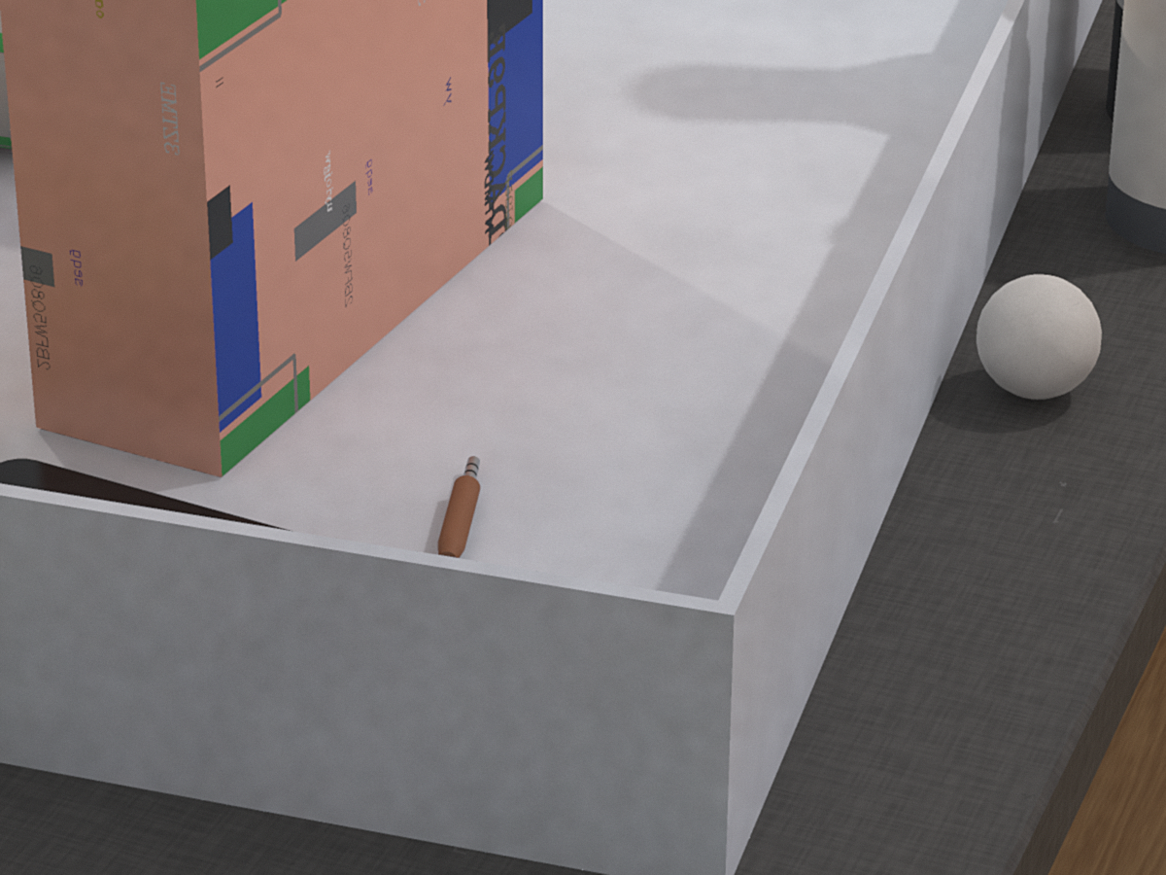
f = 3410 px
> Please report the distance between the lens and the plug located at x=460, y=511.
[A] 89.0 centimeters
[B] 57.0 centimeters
A
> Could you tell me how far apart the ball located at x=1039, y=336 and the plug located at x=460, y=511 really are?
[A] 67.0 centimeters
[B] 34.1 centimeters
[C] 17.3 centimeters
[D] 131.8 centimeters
C
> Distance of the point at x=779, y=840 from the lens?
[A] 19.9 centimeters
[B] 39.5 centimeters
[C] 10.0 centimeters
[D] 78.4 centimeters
D
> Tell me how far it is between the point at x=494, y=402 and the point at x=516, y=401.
0.6 centimeters
